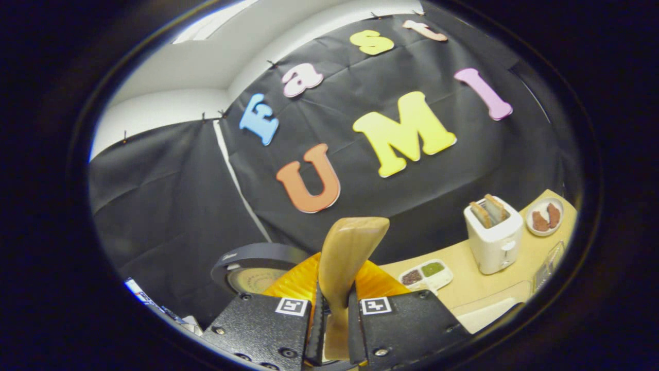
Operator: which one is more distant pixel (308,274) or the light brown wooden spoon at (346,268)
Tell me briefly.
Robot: Pixel (308,274), by depth.
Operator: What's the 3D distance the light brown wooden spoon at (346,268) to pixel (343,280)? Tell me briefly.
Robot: Roughly 1.0cm in a straight line.
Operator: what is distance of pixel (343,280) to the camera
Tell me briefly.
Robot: Its depth is about 8.2cm.
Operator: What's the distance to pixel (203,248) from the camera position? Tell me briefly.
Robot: Estimated at 71.3cm.
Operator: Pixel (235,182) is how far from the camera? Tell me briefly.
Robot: Looks like 88.8cm.
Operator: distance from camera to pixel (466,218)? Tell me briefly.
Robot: 39.8cm.
